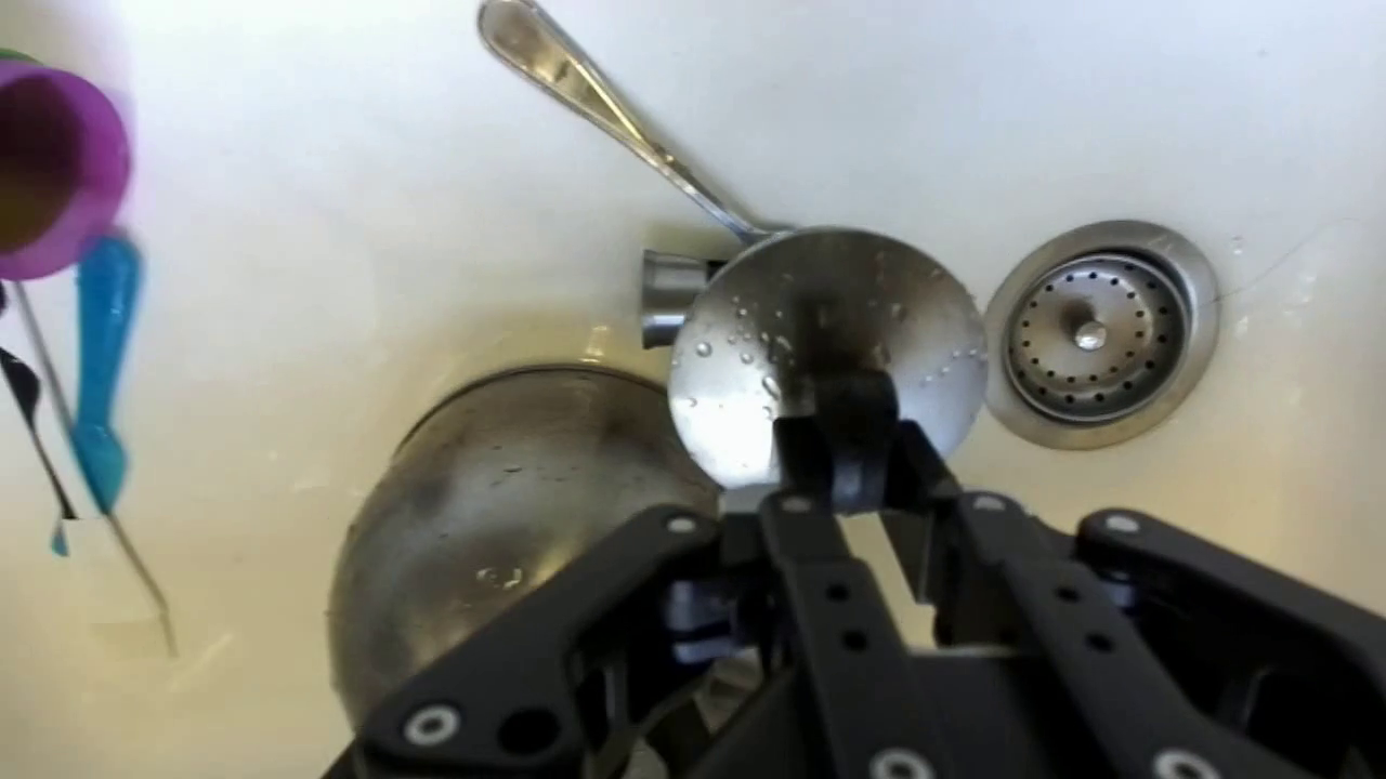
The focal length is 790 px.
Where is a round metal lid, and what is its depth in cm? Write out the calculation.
Location: (757, 334)
Edges: (669, 374), (982, 325)
Span in pixels = sqrt((982 - 669)^2 + (374 - 325)^2) = 317 px
Actual span: about 7.5 cm
Distance from the camera = focal length * actual span / span in pixels = 790 * 7.5 / 317 = 18.7 cm
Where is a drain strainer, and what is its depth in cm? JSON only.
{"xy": [1097, 334], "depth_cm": 36.6}
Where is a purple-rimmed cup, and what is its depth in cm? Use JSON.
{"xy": [107, 161], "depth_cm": 31.8}
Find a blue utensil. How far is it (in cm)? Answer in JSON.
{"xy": [104, 358], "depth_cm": 35.5}
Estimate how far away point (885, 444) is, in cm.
15.6
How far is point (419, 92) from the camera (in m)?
0.314
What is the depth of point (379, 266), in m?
0.343
